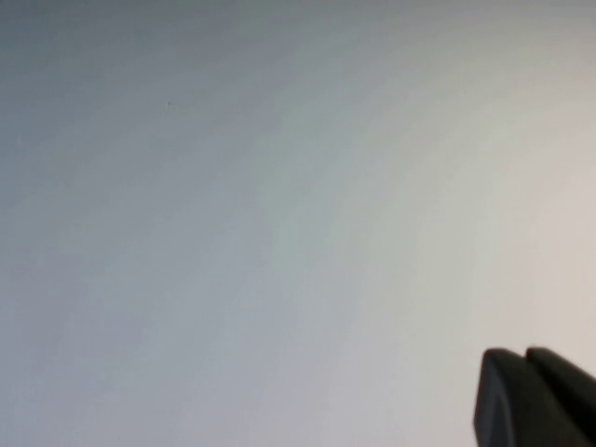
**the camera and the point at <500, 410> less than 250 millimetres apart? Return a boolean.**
true

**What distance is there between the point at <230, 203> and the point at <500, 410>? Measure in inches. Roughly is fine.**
roughly 12 inches

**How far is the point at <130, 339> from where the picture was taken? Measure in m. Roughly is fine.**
Roughly 0.35 metres.

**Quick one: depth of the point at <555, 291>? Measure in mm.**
Roughly 382 millimetres.

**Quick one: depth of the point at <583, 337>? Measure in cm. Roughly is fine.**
Roughly 37 centimetres from the viewpoint.

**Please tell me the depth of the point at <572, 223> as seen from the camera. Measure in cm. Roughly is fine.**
Maybe 40 centimetres.

